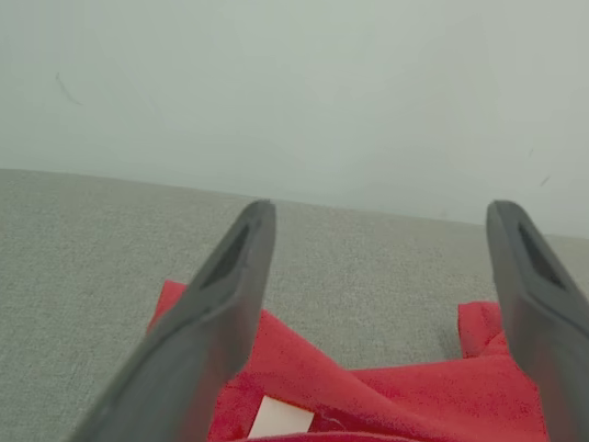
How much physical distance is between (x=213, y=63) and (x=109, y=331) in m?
0.34

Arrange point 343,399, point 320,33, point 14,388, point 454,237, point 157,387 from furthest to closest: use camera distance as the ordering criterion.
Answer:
1. point 320,33
2. point 454,237
3. point 14,388
4. point 343,399
5. point 157,387

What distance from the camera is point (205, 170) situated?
630 millimetres

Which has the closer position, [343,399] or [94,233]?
[343,399]

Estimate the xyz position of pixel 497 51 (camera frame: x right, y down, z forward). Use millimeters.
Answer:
(222, -186, 553)

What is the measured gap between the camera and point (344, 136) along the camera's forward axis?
0.61 meters

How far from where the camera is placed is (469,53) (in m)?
0.56

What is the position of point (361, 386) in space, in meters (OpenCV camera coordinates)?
(0.029, 0.070, 0.234)

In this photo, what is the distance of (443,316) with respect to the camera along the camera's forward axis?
349 mm

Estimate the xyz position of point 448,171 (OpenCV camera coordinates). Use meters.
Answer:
(0.183, -0.058, 0.626)

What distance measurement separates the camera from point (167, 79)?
58.0 centimetres

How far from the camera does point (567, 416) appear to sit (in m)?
0.07

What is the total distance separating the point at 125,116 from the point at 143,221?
0.748ft

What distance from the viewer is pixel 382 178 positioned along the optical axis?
0.63m

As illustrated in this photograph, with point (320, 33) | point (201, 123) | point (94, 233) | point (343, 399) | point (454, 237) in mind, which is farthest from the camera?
point (201, 123)

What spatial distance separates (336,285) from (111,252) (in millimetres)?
149

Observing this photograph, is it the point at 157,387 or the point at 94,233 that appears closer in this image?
the point at 157,387

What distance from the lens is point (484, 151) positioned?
0.61 m

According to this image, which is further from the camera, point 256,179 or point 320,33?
point 256,179

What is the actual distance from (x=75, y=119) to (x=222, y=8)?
0.660 ft

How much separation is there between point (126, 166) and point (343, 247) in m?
0.32

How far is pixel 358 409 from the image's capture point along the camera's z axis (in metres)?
0.23

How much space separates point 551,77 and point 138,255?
0.47 meters
